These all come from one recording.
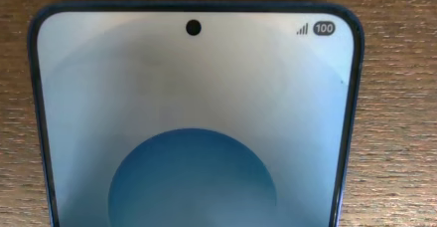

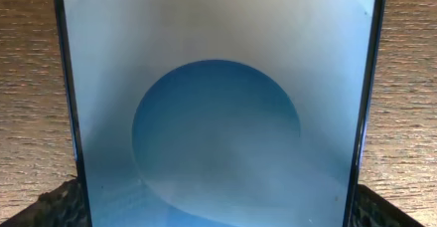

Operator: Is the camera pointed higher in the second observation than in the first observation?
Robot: No.
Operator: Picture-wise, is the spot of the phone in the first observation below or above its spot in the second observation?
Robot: Below.
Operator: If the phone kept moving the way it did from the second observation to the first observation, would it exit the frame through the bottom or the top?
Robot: The bottom.
